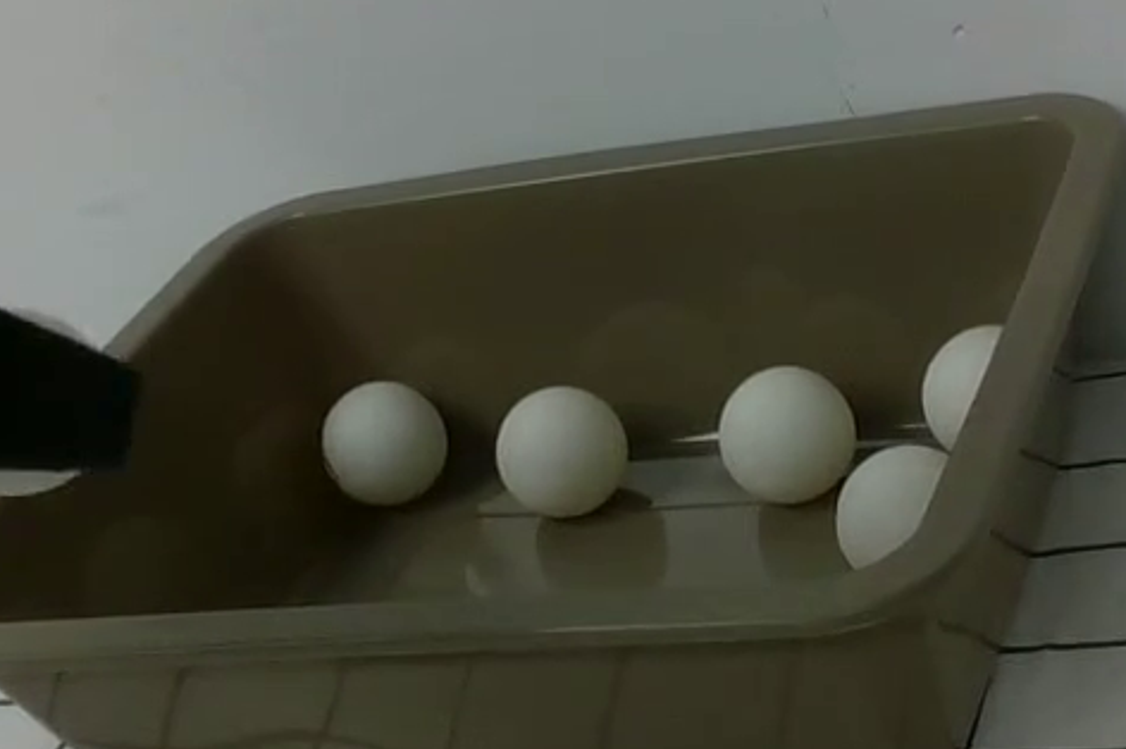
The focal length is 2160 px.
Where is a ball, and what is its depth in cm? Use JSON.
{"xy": [790, 432], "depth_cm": 61.2}
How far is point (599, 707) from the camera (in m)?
0.503
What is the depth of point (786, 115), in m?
0.635
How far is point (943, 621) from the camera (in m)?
0.479
